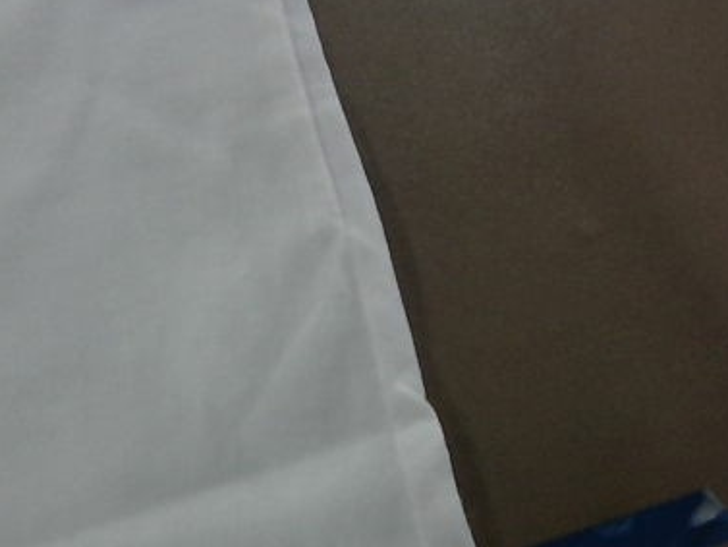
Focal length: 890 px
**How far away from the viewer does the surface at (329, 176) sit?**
182 millimeters

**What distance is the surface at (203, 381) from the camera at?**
172 millimeters

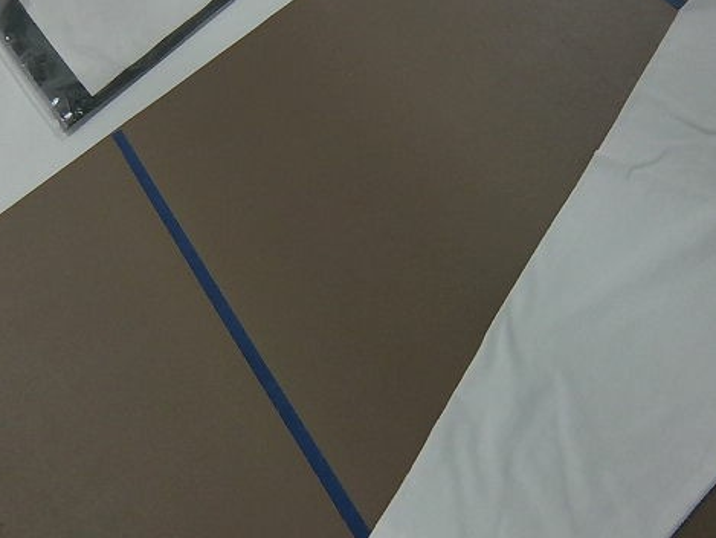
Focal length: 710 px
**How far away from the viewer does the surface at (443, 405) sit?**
453 millimeters

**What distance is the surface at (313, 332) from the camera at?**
493 millimeters

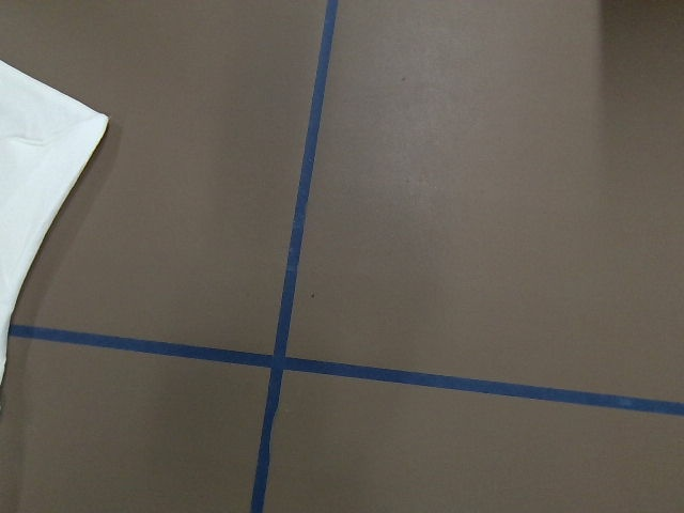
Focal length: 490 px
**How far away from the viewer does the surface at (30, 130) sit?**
447 millimeters

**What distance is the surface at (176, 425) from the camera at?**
393 millimeters

